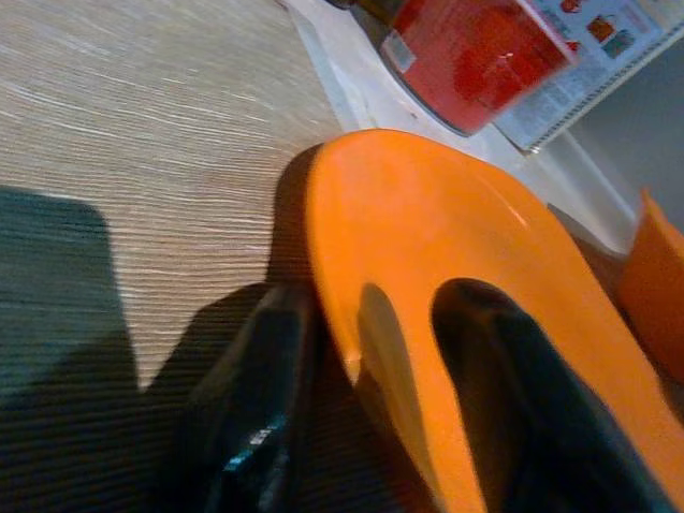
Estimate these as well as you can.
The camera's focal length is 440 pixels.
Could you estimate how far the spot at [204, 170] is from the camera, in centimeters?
11.9cm or so.
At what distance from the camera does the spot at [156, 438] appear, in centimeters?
I'd say 7.8cm.
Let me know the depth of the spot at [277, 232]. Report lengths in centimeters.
The camera is 12.9cm from the spot at [277, 232].
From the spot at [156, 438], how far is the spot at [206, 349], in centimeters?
It's about 2.0cm.
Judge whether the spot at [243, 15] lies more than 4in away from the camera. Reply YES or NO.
YES
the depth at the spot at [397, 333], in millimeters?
122mm from the camera.
